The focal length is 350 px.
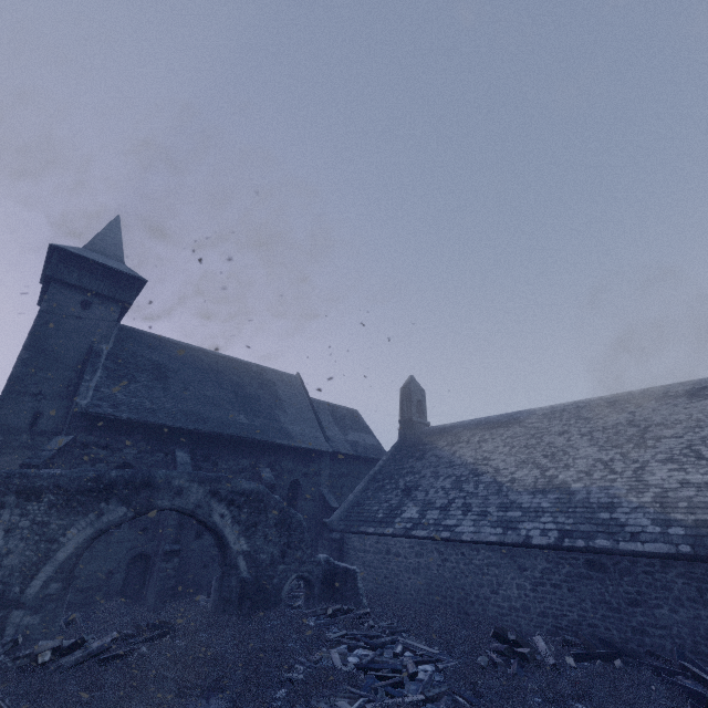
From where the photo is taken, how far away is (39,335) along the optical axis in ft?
53.8

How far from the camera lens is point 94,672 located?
24.2 ft

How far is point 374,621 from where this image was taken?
11.9m

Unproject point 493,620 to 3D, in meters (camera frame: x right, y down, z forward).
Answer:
(4.79, 9.11, 12.12)

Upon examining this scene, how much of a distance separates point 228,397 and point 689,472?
66.9 feet

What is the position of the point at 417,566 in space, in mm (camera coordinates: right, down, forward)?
(2659, 8901, 14797)

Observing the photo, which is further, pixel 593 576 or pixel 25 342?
pixel 25 342

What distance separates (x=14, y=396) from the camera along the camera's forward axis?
1520 cm

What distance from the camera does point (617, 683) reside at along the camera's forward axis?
7980 mm

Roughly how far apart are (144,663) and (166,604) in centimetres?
589

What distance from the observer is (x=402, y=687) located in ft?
26.3

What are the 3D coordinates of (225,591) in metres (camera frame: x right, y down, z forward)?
(-4.47, 8.24, 12.29)

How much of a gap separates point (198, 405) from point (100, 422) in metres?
4.53

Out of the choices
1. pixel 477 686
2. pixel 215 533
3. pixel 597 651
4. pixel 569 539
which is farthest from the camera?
pixel 215 533

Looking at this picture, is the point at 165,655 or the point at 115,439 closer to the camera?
the point at 165,655

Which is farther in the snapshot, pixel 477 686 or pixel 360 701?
pixel 477 686

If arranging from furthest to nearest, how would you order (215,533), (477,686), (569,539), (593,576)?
1. (215,533)
2. (569,539)
3. (593,576)
4. (477,686)

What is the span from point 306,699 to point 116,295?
64.2 ft

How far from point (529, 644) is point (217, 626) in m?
9.22

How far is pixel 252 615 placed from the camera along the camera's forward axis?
1256 centimetres

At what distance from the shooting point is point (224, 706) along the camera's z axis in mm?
7094

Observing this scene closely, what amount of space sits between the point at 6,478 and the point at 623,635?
694 inches

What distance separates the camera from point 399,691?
7.62m
